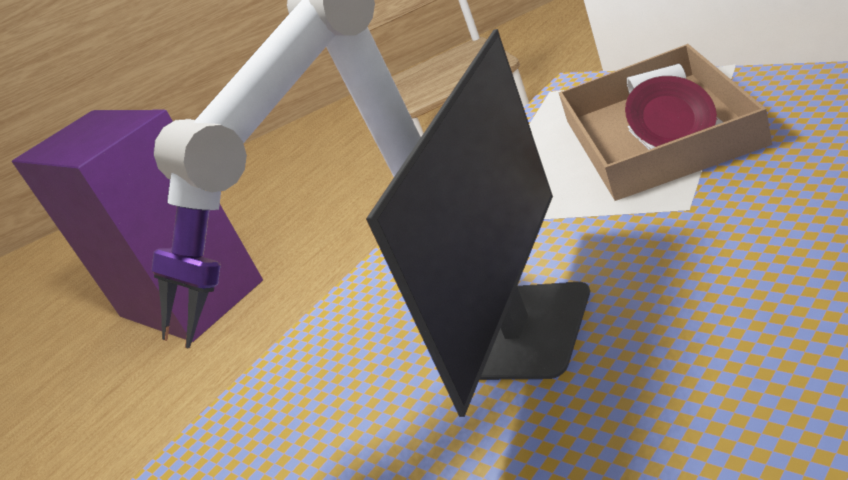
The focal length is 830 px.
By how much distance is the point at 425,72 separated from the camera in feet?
9.93

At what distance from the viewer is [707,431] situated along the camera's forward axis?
1045mm

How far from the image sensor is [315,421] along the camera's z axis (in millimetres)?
1340

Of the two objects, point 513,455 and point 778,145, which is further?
point 778,145

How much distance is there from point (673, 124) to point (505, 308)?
2.045 ft

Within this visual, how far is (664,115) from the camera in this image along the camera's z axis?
5.384 ft

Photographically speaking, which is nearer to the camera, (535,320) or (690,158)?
(535,320)

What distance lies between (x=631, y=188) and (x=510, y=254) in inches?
14.96

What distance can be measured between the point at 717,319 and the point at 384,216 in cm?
54.5

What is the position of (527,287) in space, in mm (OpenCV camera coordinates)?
(176, 81, 1414)

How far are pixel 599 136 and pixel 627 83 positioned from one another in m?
0.15

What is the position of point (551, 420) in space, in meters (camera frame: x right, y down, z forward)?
(0.177, 0.251, 1.156)

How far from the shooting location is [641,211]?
4.905 ft

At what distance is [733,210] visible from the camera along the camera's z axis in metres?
1.40

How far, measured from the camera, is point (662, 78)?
5.451ft

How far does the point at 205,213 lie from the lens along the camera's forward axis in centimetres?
113.7

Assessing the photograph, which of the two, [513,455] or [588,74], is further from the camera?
[588,74]
